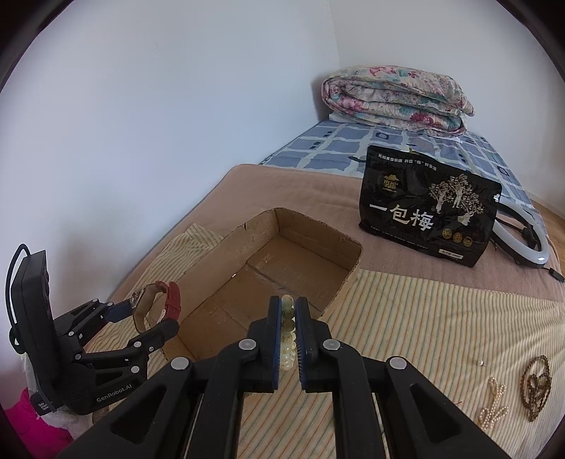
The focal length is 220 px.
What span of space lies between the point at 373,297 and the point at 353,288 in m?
0.032

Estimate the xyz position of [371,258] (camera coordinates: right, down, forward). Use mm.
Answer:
(140, 21, 330)

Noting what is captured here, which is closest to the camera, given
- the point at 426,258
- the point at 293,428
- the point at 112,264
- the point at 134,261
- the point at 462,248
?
the point at 293,428

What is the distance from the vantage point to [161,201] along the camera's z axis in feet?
1.425

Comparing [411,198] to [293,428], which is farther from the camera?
[411,198]

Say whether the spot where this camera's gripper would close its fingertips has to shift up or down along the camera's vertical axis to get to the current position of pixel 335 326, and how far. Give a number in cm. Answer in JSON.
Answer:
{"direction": "down", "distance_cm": 6.7}

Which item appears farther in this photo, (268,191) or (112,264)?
(268,191)

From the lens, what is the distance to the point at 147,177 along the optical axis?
38.3 centimetres

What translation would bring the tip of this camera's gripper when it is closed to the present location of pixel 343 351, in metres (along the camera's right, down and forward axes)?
(0.019, 0.000, -0.062)

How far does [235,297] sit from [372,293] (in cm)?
19.8

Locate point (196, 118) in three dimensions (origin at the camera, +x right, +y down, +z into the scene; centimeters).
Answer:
(-21.5, -31.2, 43.8)

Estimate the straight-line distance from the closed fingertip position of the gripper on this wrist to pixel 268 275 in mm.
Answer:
196

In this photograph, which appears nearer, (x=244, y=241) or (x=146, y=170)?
(x=244, y=241)

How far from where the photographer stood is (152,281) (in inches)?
13.94

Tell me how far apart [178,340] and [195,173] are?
0.405 m

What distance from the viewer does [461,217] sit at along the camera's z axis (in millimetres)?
252

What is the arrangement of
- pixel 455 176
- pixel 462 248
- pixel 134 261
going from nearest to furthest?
pixel 455 176, pixel 462 248, pixel 134 261

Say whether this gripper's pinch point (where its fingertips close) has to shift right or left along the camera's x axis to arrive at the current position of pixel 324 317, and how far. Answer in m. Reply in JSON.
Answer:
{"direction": "right", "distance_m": 0.043}

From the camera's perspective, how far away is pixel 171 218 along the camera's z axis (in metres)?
0.475

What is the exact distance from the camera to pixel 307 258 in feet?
1.109

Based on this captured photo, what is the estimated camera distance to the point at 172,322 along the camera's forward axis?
0.572ft

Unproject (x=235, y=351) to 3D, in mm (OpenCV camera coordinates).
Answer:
(-17, 37, 68)

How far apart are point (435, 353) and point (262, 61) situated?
0.870 m

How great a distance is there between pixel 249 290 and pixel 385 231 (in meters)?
0.244

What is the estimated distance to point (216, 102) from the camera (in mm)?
468

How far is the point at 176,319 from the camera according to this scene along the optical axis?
181 mm

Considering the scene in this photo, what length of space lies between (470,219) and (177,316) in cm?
40.7
